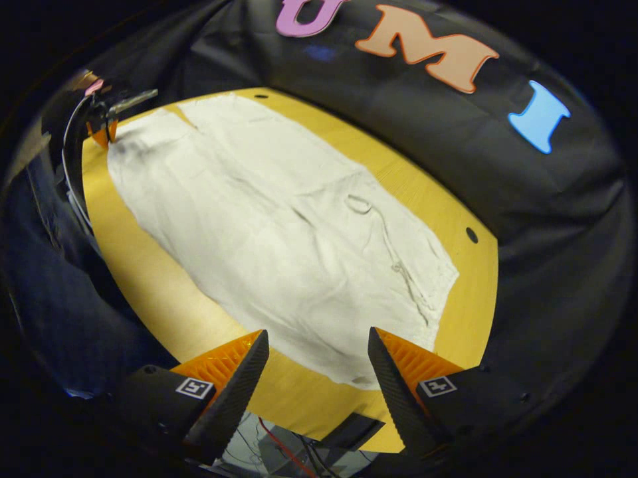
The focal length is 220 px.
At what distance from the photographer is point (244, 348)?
11.7 centimetres

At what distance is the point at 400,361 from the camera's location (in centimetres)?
9.6

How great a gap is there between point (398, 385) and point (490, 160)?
82.0cm

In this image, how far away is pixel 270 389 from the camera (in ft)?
0.627

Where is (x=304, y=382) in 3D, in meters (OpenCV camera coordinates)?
(-0.018, 0.202, 0.208)

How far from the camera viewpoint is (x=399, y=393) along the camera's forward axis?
7.1 centimetres

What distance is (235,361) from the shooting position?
9.9 centimetres

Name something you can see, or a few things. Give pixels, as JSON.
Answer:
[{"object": "table", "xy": [159, 279]}, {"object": "black cloth wall", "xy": [556, 220]}, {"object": "trousers", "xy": [291, 246]}]

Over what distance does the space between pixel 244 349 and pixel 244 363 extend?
20 millimetres

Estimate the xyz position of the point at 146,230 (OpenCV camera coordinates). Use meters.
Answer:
(-0.272, -0.017, 0.256)

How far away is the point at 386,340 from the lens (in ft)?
0.408

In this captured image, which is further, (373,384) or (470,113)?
(470,113)

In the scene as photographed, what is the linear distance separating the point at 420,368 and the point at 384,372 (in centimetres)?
2.4

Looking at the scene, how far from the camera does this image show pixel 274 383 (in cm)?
19.7

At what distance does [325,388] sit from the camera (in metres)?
0.209

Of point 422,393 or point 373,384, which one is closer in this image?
point 422,393
